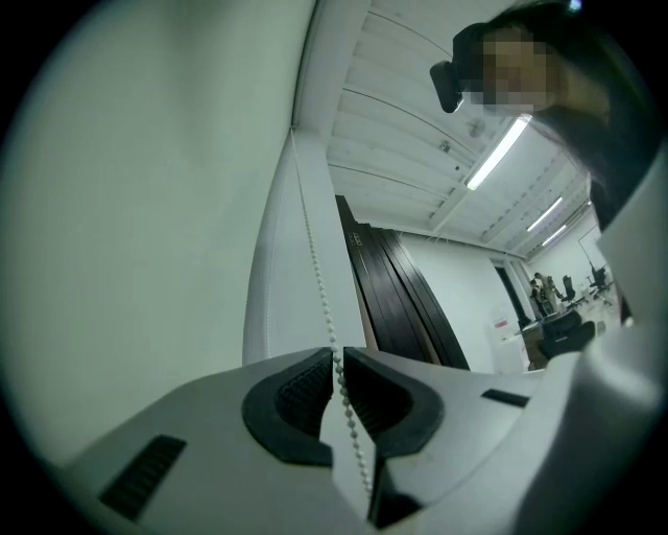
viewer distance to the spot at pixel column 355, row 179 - 1671 millimeters
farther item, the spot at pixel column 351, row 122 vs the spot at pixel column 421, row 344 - the spot at pixel column 351, row 122
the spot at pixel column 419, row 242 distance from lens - 2409 millimeters
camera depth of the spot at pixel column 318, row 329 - 263 millimeters
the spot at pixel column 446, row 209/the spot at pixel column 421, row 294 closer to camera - the spot at pixel column 421, row 294
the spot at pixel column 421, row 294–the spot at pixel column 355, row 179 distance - 1572 millimeters
